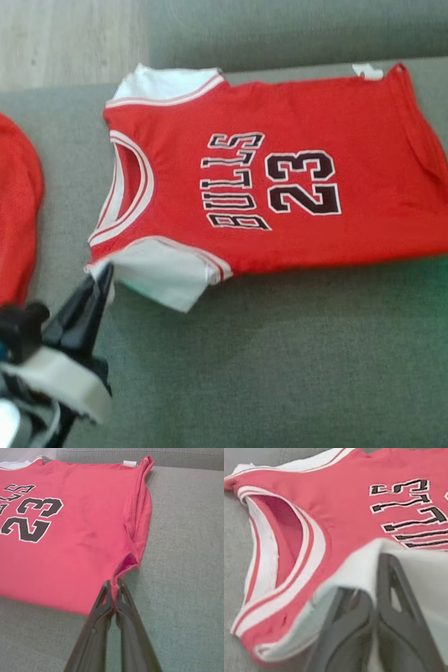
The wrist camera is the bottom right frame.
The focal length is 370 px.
pixel (319, 541) or pixel (419, 646) in front = pixel (419, 646)
pixel (281, 553) camera range (cm) = 27.6
farther from camera (pixel (225, 578) vs pixel (397, 493)) = pixel (397, 493)
depth at pixel (345, 629) (cm) = 8.1
pixel (245, 581) camera distance (cm) = 26.8
estimated 3D distance, pixel (419, 646) to pixel (225, 578) (cm) = 21.7
estimated 3D distance, pixel (319, 541) to pixel (345, 629) (cm) = 19.9
